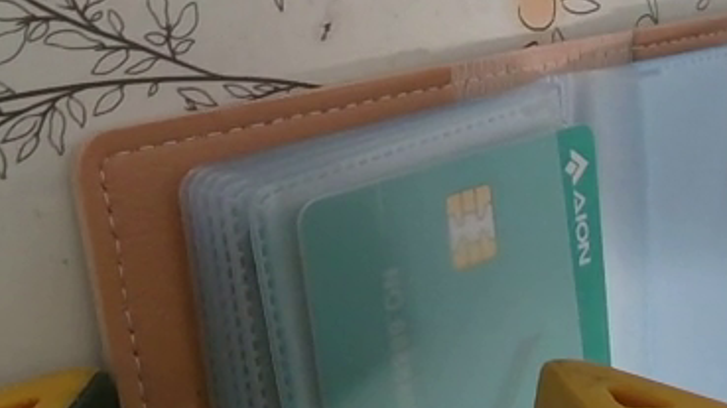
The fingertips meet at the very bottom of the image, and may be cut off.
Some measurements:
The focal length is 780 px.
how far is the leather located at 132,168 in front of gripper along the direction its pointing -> 1.4 centimetres
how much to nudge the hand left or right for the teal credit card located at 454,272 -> Right: 1.9 centimetres
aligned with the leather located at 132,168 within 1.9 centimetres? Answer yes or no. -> No
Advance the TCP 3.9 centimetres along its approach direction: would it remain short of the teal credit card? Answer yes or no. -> No
